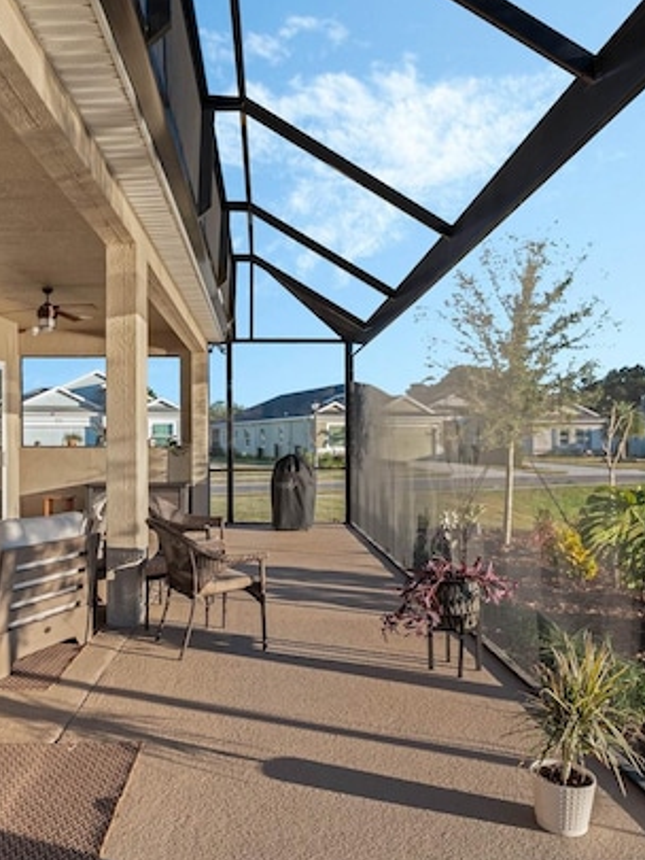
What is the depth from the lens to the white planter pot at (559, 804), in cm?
258.0
